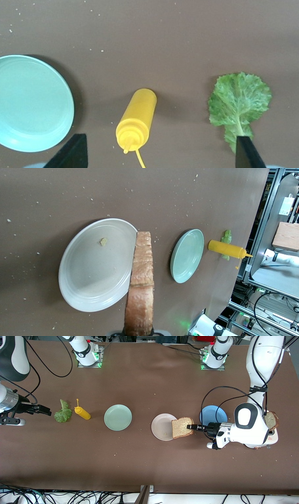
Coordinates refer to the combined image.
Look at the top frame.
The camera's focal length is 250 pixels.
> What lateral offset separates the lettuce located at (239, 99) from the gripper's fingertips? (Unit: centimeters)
Right 12.3 cm.
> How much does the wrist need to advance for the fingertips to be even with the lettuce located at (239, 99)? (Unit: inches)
11.7 in.
